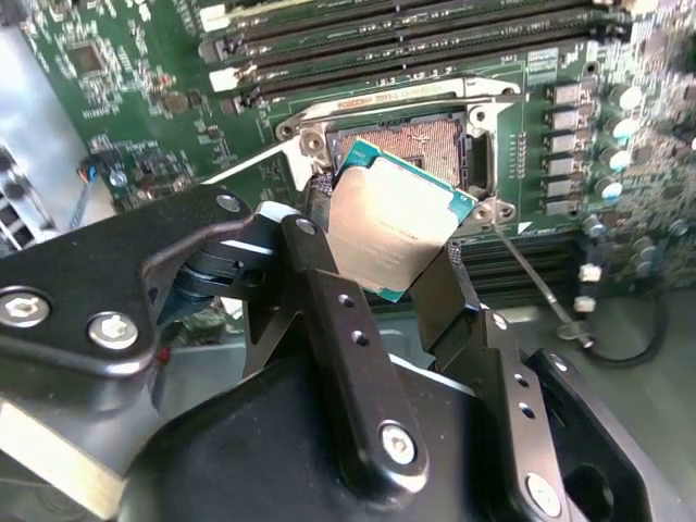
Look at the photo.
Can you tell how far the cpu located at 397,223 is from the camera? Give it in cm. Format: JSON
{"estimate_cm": 14.4}

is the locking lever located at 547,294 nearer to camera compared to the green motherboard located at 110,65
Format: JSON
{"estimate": false}

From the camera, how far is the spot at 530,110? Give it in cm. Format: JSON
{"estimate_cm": 17.7}

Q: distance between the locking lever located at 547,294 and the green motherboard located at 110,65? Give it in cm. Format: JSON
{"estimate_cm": 23.1}

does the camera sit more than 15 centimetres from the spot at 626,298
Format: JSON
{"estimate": true}

